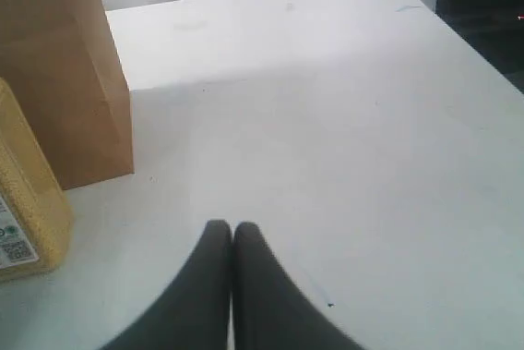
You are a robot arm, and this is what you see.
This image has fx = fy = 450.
Question: In photo terms, if a rope tied to the bottle seen at (4, 209) is pulled leftwards, does the bottle seen at (4, 209) move away from the centre or toward the centre?
Answer: away from the centre

Question: Mirror this picture across its vertical midline: is the bottle seen at (4, 209) now left or right of centre?
Answer: right

